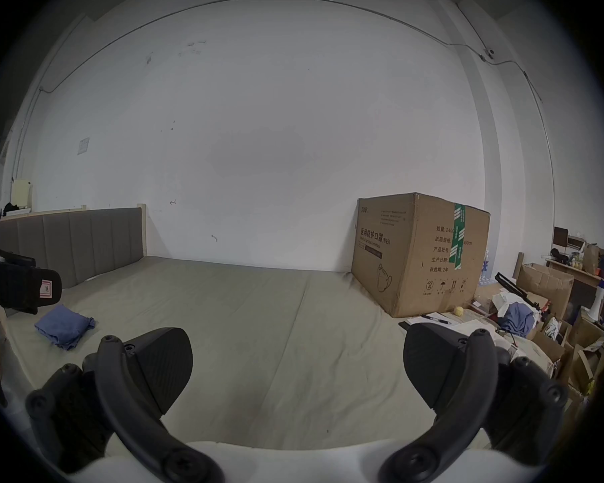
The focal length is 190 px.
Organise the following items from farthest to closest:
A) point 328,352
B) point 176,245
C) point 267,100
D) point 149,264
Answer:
point 176,245
point 267,100
point 149,264
point 328,352

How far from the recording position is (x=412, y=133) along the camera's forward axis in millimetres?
1150

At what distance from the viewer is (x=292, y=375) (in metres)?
0.375

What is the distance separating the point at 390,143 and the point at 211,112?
4.189 ft

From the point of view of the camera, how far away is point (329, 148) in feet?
3.707

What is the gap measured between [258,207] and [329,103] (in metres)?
0.873

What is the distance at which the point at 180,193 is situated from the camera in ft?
3.580

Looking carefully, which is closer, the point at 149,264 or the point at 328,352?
the point at 328,352

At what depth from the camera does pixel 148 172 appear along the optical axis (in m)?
1.033

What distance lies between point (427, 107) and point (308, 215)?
142.2cm

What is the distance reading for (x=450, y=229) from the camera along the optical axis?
24.74 inches

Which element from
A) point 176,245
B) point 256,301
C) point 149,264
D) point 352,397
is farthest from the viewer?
point 176,245

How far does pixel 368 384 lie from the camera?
0.352 m

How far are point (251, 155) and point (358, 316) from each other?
107.3 cm

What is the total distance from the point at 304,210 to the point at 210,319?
842 mm

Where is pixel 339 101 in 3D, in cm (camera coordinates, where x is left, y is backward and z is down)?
(-27.2, -107.5, -96.7)

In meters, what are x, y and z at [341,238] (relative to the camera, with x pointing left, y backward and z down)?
(-0.264, -1.237, -0.019)

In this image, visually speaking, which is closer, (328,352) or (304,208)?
(328,352)

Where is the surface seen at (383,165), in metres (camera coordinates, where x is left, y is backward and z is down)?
(-0.568, -1.177, -0.524)

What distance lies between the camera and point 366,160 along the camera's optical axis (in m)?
1.162

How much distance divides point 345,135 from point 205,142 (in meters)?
0.939

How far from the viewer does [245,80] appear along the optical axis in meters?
0.989

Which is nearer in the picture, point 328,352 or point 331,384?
point 331,384
